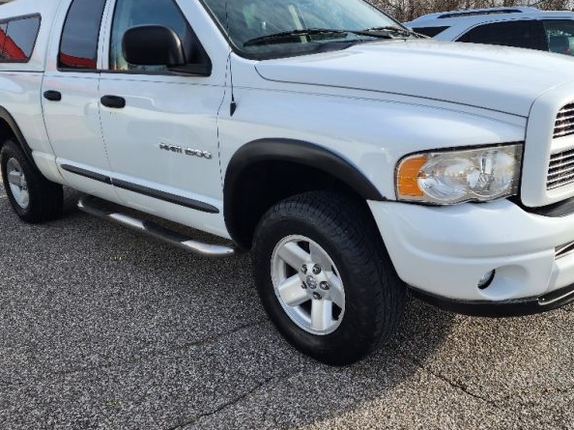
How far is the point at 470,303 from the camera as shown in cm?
221

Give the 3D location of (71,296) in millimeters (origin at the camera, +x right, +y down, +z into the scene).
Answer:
(-1426, 536, 3702)

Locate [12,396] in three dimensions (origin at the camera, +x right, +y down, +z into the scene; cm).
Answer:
(-129, 85, 265)

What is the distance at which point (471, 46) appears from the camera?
308 cm

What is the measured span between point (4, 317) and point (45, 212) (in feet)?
6.06

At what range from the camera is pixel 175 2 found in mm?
3151

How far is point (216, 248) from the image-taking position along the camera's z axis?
313cm

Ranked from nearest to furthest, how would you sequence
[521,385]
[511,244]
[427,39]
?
[511,244], [521,385], [427,39]

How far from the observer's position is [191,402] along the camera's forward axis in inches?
99.8

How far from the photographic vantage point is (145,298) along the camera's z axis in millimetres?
3610

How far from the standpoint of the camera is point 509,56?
8.87 ft

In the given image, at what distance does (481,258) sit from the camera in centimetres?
208

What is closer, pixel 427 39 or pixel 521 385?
pixel 521 385

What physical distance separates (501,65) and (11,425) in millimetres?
2699

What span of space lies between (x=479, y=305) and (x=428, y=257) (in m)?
0.31

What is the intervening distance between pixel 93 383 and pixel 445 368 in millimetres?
1717

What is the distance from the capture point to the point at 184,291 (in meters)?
3.68

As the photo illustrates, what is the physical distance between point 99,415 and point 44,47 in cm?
305

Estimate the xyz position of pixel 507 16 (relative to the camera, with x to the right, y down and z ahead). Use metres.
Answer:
(2.70, -2.42, 6.64)

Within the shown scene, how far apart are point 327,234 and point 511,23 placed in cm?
543

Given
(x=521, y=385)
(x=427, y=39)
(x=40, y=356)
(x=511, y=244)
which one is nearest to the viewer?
(x=511, y=244)

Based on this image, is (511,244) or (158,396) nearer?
(511,244)

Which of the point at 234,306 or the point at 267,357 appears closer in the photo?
the point at 267,357
